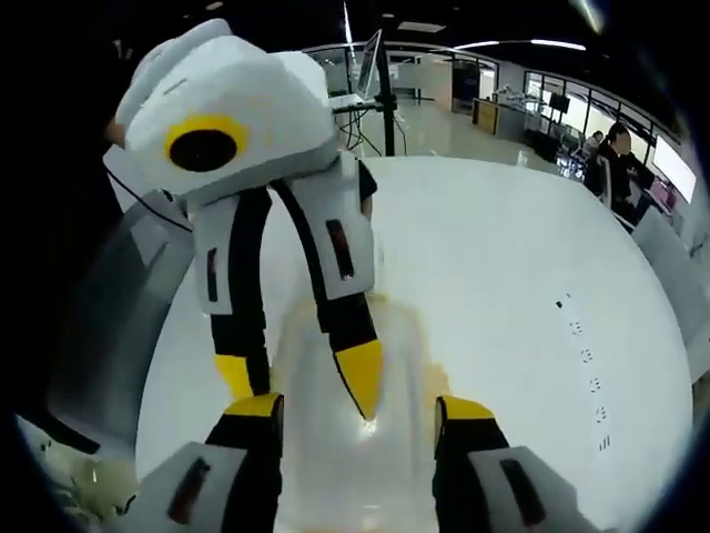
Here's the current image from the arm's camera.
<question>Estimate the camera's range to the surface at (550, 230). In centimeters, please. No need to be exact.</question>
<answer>33 centimeters</answer>
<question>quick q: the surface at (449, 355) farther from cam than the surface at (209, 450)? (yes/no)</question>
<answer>yes</answer>
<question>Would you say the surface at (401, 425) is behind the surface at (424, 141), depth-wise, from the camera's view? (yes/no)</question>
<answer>no</answer>
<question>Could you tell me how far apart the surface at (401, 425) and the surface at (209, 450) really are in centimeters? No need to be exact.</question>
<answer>18 centimeters</answer>
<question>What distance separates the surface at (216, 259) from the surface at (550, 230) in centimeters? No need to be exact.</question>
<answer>51 centimeters</answer>
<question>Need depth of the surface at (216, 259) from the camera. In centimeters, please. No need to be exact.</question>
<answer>11 centimeters</answer>
